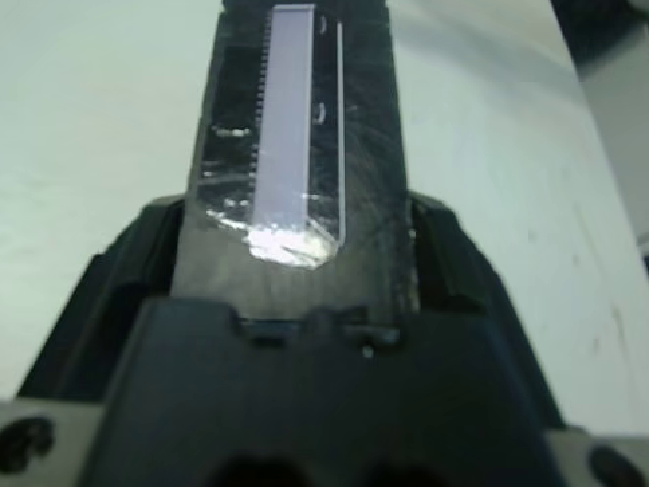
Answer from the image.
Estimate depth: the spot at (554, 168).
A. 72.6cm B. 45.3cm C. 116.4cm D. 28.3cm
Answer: D
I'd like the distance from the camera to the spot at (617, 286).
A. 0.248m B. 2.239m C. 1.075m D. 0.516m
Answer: A
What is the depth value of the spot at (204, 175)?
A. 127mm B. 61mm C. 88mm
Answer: C
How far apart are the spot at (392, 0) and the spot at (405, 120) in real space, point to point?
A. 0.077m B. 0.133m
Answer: B
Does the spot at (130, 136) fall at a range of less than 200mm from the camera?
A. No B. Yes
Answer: B
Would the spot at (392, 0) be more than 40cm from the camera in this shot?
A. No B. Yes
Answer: A
